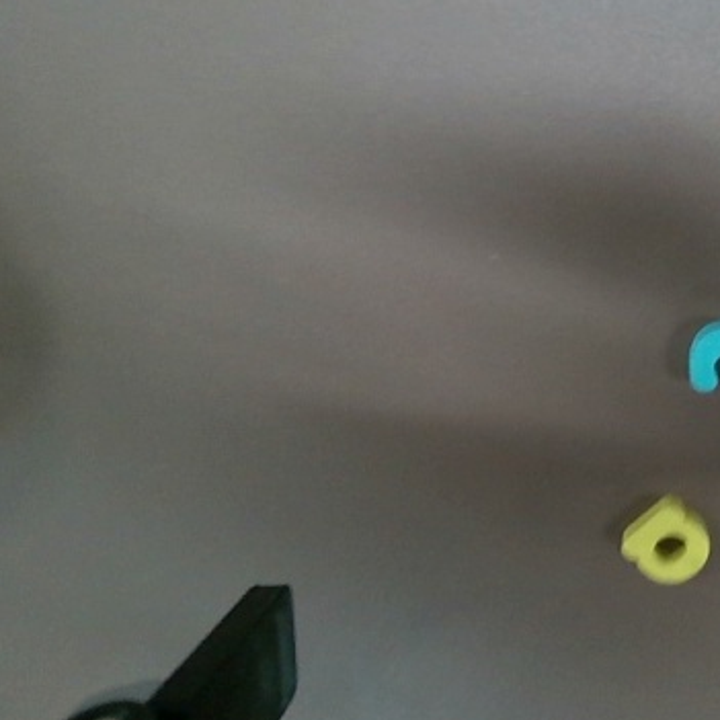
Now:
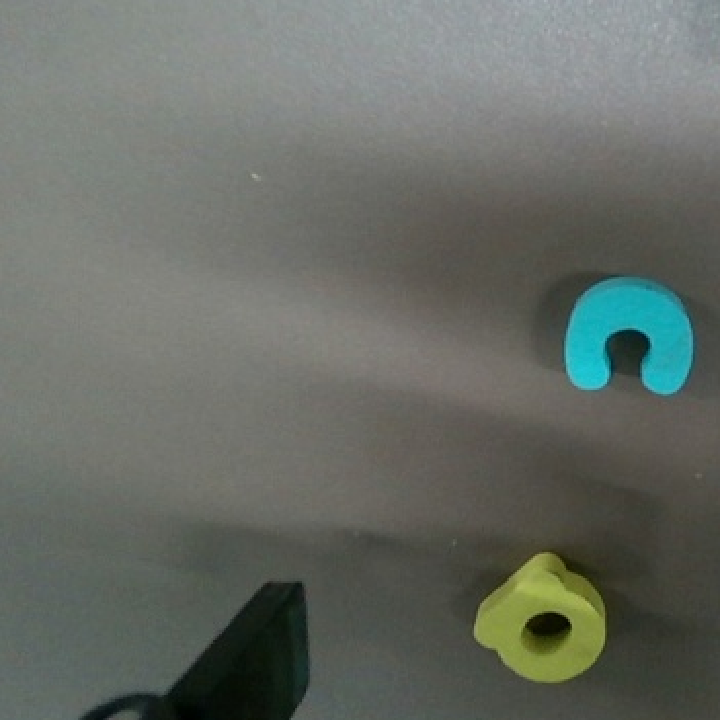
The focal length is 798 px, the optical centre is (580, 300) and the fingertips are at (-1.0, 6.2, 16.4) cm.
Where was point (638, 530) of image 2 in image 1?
out of view
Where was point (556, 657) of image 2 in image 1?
[675, 566]
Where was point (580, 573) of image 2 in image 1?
[694, 508]
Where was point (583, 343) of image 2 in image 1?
[701, 363]
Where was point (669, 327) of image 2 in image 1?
out of view
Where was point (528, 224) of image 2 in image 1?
[665, 286]
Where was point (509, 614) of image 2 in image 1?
[645, 536]
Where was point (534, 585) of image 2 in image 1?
[663, 517]
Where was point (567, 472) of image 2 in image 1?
[687, 443]
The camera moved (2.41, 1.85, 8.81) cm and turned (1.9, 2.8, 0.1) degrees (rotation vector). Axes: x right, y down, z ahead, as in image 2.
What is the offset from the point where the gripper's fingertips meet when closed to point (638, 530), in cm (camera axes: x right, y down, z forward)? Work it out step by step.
Same point in image 1: out of view, so can't triangulate
Depth by eye: about 16.9 cm
Right of the camera = (x - centre x) * depth / focal length = (638 - 580) * 16.9 / 798 = 1.2 cm
Down from the camera = (y - centre y) * depth / focal length = (530 - 300) * 16.9 / 798 = 4.9 cm
From the fingertips = (right, down, depth) - fingertips = (1.2, 4.9, 16.9) - (-1.0, 6.2, 16.4) = (2.2, -1.3, 0.5) cm
Between the fingers? maybe
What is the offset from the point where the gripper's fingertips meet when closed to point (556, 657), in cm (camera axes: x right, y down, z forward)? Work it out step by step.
Same point in image 1: (675, 566)
Lens distortion: small
With the camera's turn undone = (675, 566) rotated by (-1.9, -2.8, -0.1) degrees = (637, 594)
Parallax in x = 637 - 556 = 81 px
Pixels from centre = 637 - 580 = 57 px
Depth = (focal length * move right - pixels from centre * move ahead) / parallax = (798 * 2.41 - 57 * 8.81) / 81 = (1923.18 - 502.17) / 81 = 1421.01 / 81 = 17.5 cm
Right of the camera = (x - centre x) * depth / focal length = (556 - 580) * 17.5 / 798 = -0.5 cm
Down from the camera = (y - centre y) * depth / focal length = (657 - 300) * 17.5 / 798 = 7.8 cm
From the fingertips = (right, down, depth) - fingertips = (-0.5, 7.8, 17.5) - (-1.0, 6.2, 16.4) = (0.5, 1.6, 1.1) cm
Between the fingers? maybe
